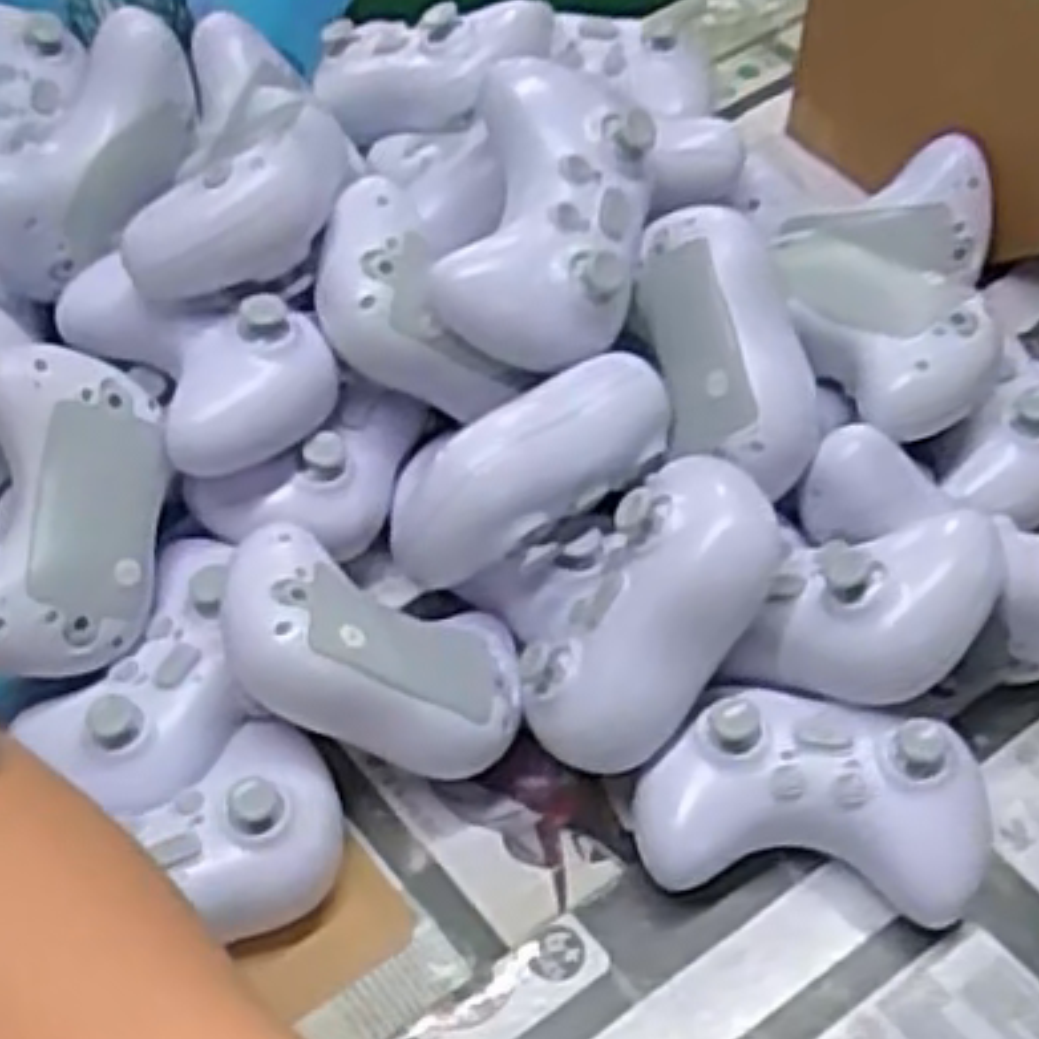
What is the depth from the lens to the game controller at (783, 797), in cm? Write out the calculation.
Opposite edges: (634, 786), (993, 836)
Actual size across the view ≈ 12.1 cm
Size in the image = √((993 - 634)² + (836 - 786)²) = 362 px
Focal length ≈ 1560 px
Depth = focal length × actual size / size in the image = 1560 × 12.1 / 362 = 52.1 cm
